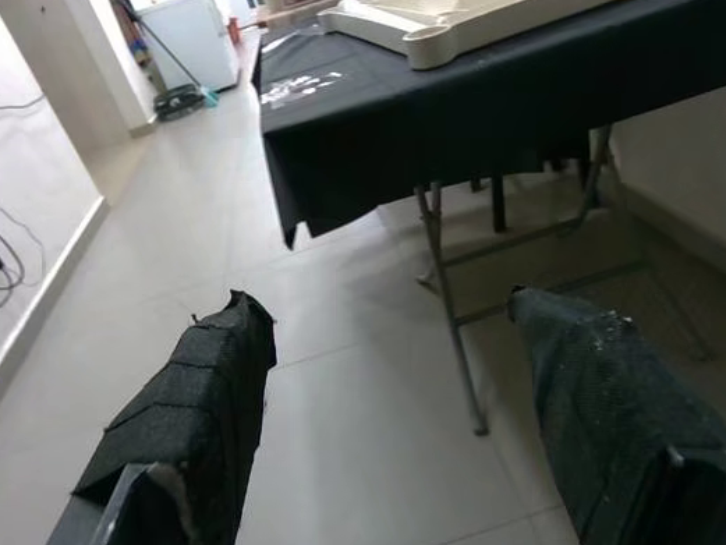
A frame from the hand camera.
Which is the more distant of the spot at pixel column 322, row 211 and the spot at pixel column 544, row 347? Return JSON. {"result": "spot at pixel column 322, row 211"}
Need depth of the spot at pixel column 638, row 4 from the camera. Answer in m. Return JSON. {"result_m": 0.651}
How far from the camera would you say the spot at pixel column 310, row 7 is? Answer in m. Return JSON. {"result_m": 1.632}
is the spot at pixel column 213, row 418 nearer to camera compared to the spot at pixel column 311, row 88
Return JSON. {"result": true}
Checking: how far is the spot at pixel column 255, row 365 from my camera right now? Answer in m. Return JSON. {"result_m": 0.093}
Measure the spot at pixel column 322, row 211 to the spot at pixel column 310, row 7, straight line. Answer in m. Return JSON. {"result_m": 1.232}
